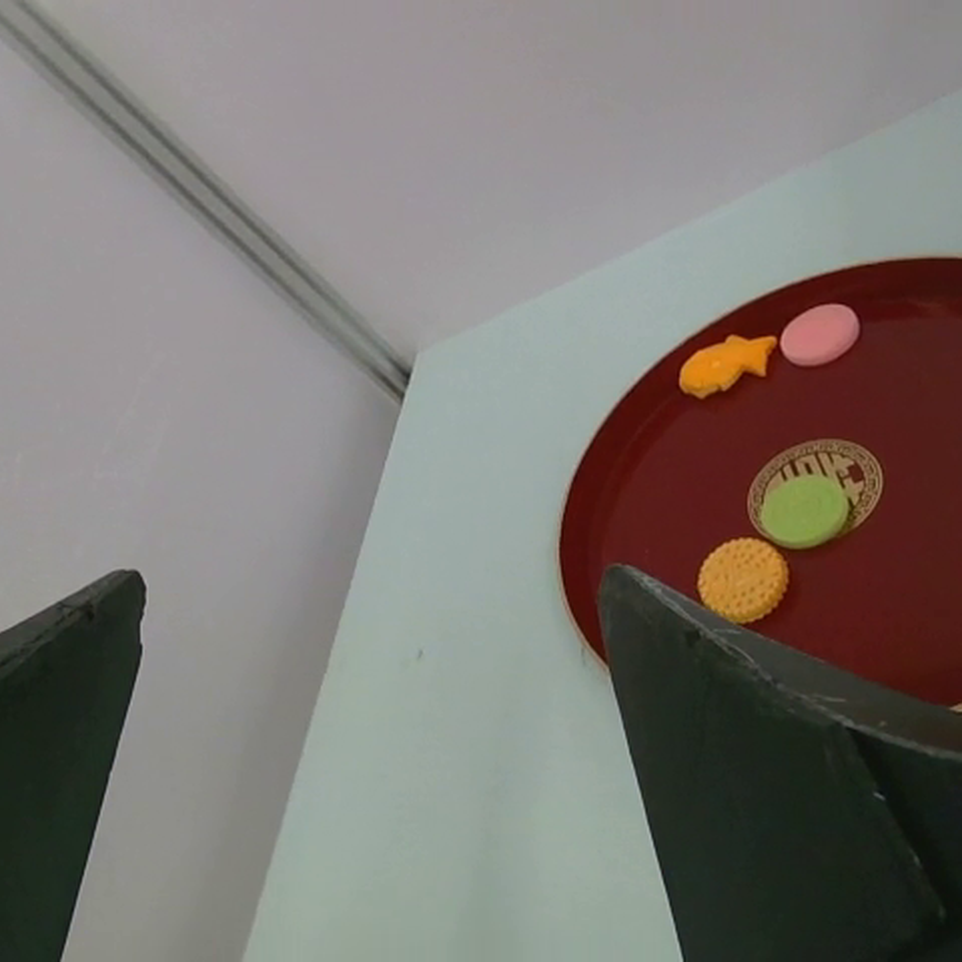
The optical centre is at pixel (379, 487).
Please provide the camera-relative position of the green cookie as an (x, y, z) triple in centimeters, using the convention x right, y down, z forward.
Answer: (22.9, 1.2, 41.8)
